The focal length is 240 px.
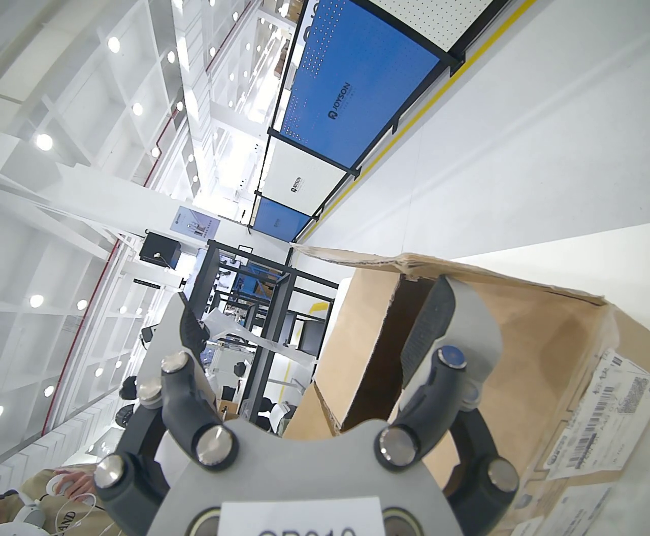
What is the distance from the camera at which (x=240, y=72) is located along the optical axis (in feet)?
15.590

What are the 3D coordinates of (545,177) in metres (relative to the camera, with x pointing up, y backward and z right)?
(0.353, -0.875, 0.876)

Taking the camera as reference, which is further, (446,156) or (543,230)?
(446,156)

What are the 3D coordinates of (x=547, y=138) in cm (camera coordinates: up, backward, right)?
(52.6, -90.0, 92.8)

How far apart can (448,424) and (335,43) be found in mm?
2423

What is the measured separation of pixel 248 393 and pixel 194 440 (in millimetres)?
1204

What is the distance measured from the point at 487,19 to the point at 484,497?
239.4 cm

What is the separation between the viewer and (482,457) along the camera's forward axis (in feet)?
0.217

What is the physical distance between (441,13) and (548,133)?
4.080 ft

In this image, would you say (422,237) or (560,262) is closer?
(560,262)

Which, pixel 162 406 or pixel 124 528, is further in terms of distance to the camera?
pixel 162 406

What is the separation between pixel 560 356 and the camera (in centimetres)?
12.5

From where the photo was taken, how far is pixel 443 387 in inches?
2.65

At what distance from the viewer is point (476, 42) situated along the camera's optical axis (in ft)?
5.088

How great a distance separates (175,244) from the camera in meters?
4.013

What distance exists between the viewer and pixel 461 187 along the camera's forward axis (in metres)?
1.319

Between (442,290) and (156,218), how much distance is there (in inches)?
176.37

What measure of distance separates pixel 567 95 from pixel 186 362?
1485 mm

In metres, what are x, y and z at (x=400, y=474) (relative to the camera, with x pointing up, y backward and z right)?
(-0.047, -0.054, 0.019)

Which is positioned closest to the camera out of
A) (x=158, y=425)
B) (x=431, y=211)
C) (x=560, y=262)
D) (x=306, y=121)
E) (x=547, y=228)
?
(x=158, y=425)

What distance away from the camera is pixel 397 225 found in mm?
1838

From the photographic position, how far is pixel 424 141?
6.008 ft

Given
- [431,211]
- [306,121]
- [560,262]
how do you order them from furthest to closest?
1. [306,121]
2. [431,211]
3. [560,262]
